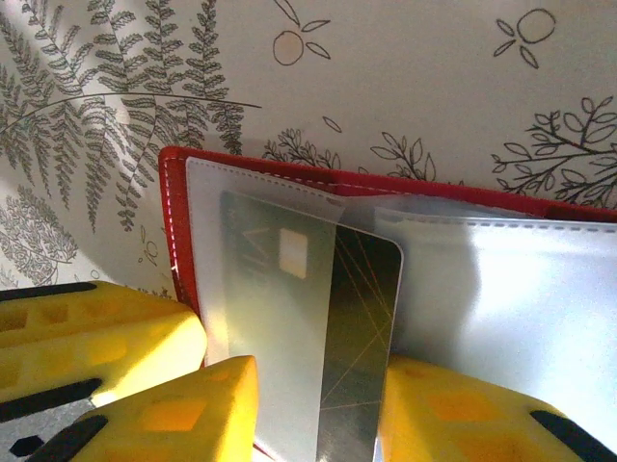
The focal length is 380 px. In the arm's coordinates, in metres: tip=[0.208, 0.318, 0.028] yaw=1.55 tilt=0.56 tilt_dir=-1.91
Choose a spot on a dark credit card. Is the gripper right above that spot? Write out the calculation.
Dark credit card: at (361, 318)
Where the gripper would land: (319, 370)
Error right in the picture ≈ 0.012 m
Error up in the picture ≈ 0.018 m
Picture right, in the arm's axes = (cos(yaw), sin(yaw)) = (cos(1.55), sin(1.55)) = (0.021, 1.000)
Picture up, in the arm's axes = (-sin(yaw), cos(yaw)) = (-1.000, 0.021)
Move = error right · picture right + error up · picture up = 0.012 · (0.021, 1.000) + 0.018 · (-1.000, 0.021) = (-0.018, 0.012) m
Target = tip + move = (0.208, 0.318) + (-0.018, 0.012) = (0.190, 0.330) m
Length of the move = √((-0.018)² + 0.012²) = 0.022 m
Lined up (within 0.02 m)? 0.022 ≥ 0.02, so no
